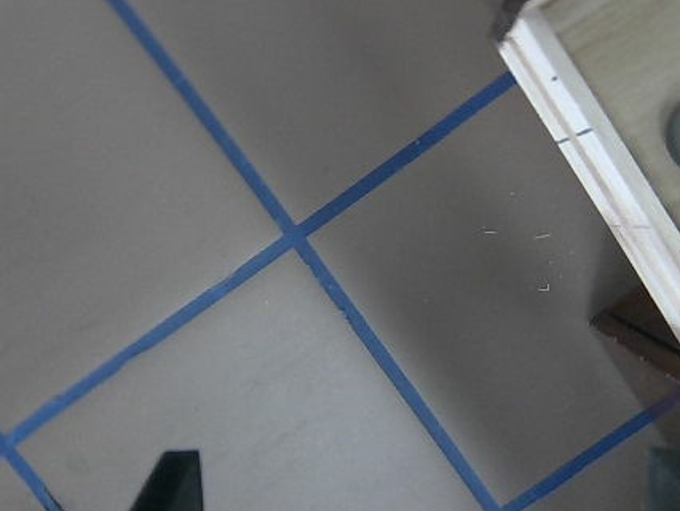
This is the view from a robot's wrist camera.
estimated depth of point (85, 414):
49.3cm
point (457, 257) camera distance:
47.9cm
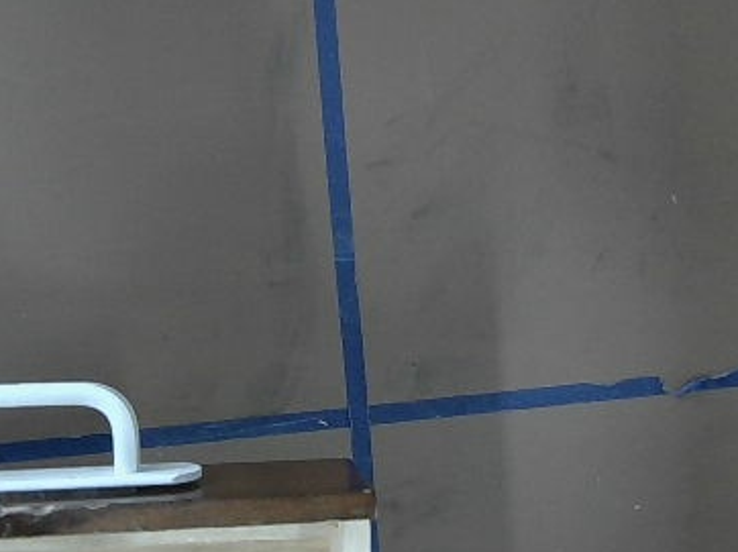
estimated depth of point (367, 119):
44.4cm
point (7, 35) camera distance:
42.2cm
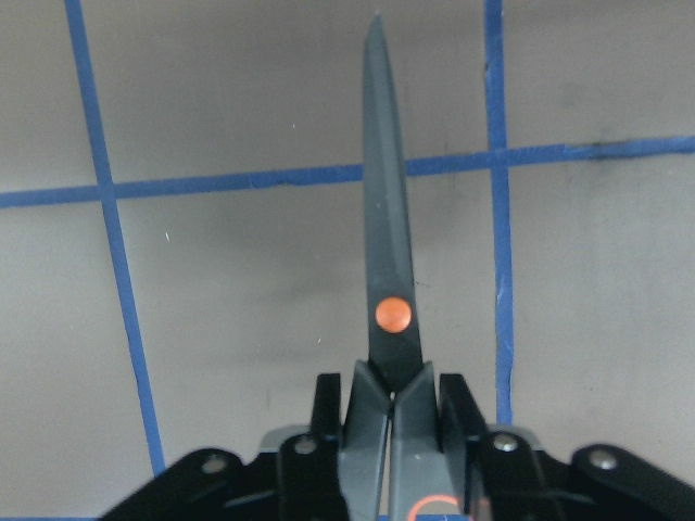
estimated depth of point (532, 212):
29.2cm
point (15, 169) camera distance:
31.6cm
